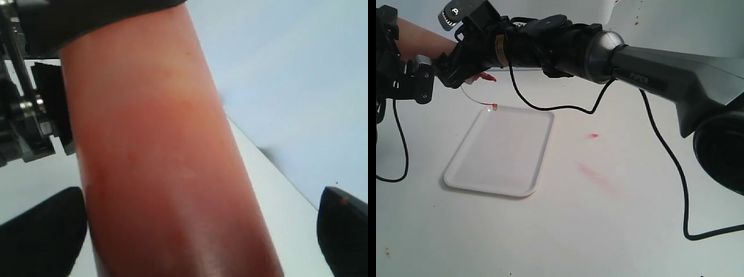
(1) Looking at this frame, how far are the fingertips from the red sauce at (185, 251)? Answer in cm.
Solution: Approximately 3.1 centimeters.
